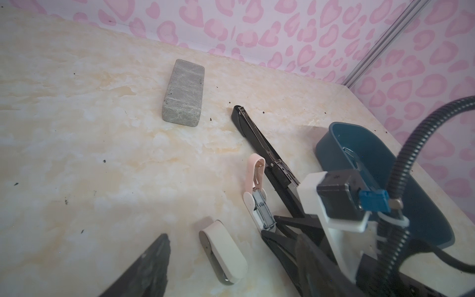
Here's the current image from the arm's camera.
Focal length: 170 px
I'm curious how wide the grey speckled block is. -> ~6.4 cm
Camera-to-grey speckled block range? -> ~30.8 cm
